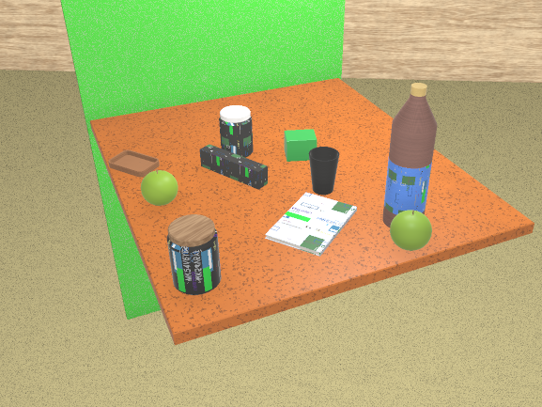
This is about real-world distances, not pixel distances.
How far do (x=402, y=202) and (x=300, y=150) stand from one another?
0.370 meters

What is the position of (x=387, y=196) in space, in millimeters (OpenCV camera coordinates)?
(244, -14, 1257)

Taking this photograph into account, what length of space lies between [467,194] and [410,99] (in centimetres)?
35.6

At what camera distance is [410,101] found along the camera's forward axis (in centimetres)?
114.3

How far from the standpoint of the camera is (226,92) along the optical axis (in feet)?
6.130

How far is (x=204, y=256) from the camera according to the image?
1072 mm

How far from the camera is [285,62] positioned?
6.207 ft

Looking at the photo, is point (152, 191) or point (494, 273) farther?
point (494, 273)

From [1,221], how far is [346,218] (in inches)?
76.50

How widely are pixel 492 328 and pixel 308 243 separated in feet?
3.820

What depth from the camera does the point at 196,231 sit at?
3.514ft

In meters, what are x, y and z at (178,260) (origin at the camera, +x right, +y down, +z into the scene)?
(-0.162, 0.101, 1.076)

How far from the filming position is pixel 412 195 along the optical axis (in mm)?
1218

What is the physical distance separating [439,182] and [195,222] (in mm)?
640

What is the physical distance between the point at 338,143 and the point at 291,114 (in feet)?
0.726

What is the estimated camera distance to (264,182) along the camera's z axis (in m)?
1.430

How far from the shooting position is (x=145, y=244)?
49.33 inches

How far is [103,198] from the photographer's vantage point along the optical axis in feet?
6.210

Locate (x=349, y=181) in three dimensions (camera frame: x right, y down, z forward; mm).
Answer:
(189, -52, 1444)
